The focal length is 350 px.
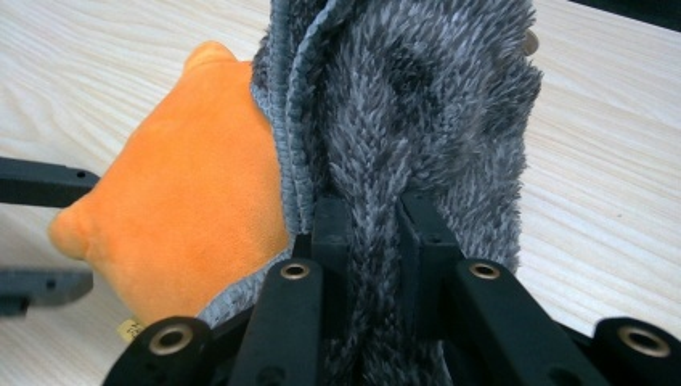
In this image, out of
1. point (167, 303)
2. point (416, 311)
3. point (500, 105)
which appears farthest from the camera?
point (500, 105)

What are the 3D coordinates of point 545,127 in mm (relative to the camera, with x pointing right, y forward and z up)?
(148, 250, 47)

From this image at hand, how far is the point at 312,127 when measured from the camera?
0.09m

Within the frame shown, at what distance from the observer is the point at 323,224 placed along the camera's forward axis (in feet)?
0.27

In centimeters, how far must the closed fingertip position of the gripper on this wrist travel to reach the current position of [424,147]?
2.8

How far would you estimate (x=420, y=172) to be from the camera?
0.10m

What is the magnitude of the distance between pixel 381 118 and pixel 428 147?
1.7 cm

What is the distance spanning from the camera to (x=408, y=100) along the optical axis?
96 millimetres

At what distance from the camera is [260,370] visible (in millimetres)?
47

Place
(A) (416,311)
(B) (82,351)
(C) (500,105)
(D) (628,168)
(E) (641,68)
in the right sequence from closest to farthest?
(A) (416,311) → (C) (500,105) → (B) (82,351) → (D) (628,168) → (E) (641,68)

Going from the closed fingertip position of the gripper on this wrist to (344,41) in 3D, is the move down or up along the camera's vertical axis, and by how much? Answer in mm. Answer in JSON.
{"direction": "up", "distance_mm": 46}

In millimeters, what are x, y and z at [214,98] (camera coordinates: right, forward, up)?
(-43, 120, 32)

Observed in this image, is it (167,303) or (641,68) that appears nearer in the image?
(167,303)

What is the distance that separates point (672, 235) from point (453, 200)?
0.19 metres

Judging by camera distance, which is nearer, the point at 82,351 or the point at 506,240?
the point at 506,240

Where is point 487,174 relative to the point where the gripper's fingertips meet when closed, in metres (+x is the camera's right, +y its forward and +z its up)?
(0.043, 0.010, 0.013)

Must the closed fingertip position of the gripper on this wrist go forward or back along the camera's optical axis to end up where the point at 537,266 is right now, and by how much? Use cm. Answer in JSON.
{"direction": "forward", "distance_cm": 8.6}

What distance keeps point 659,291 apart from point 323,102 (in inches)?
8.67

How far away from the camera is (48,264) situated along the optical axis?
19.8cm

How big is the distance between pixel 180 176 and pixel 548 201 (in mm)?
213

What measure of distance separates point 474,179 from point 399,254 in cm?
4.9

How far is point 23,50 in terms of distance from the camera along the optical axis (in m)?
0.29

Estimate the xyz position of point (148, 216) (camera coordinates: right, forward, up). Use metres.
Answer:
(-0.068, 0.124, -0.008)

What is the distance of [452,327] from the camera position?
0.07m

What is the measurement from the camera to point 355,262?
0.289 feet

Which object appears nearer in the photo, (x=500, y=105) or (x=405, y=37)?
(x=405, y=37)

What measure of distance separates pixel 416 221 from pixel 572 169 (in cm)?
20.4
